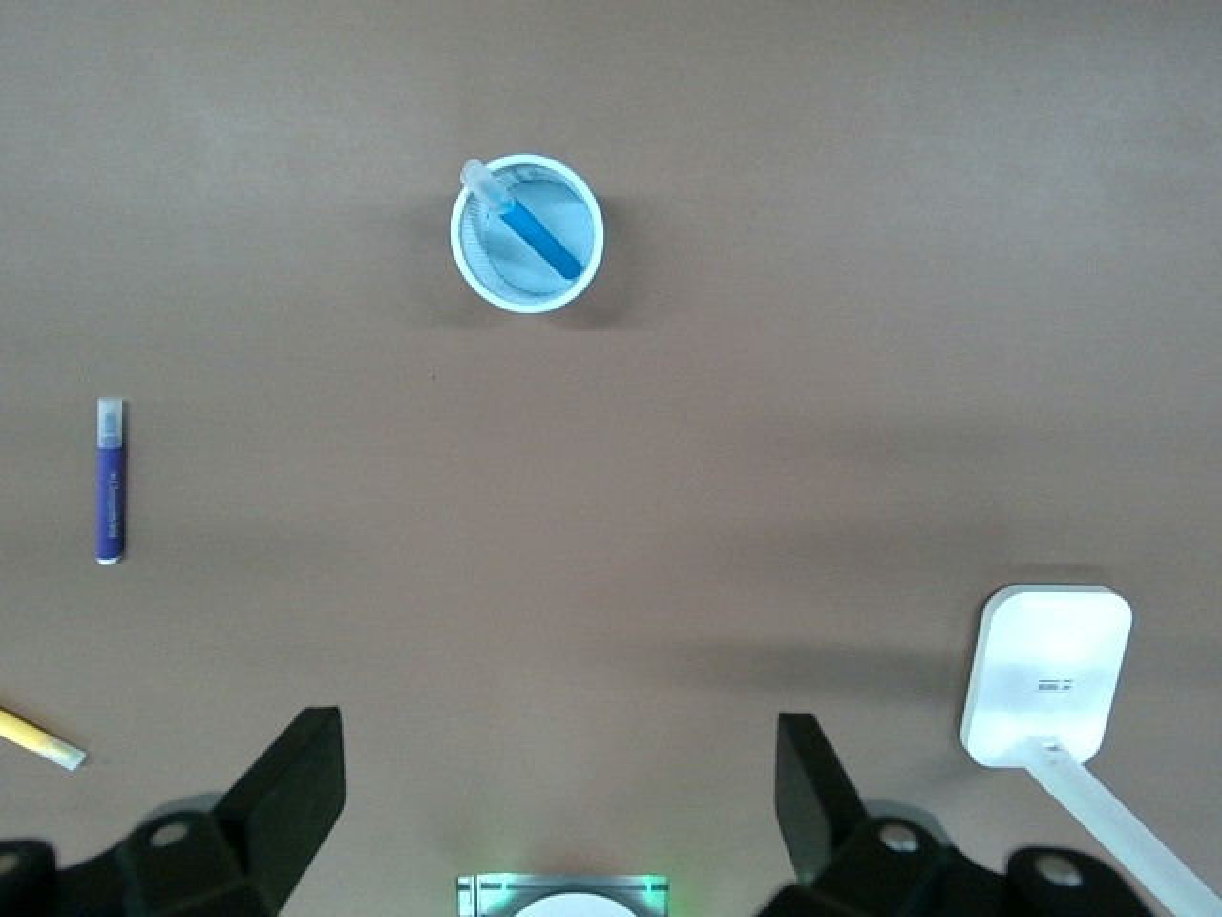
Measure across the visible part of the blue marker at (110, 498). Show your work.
Actual size ≈ 13.0 cm
Endpoints: (110, 398), (110, 562)
Apparent size = 562 - 398 = 164 px
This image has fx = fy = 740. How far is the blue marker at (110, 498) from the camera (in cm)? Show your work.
Distance from the camera = focal length · actual size / apparent size = 740 · 13.0 / 164 = 58.7 cm
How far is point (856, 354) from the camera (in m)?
0.55
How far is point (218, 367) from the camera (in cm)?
54.5
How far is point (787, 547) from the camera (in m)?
0.59
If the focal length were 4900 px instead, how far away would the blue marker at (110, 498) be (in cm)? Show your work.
Distance from the camera = focal length · actual size / apparent size = 4900 · 13.0 / 164 = 388.4 cm
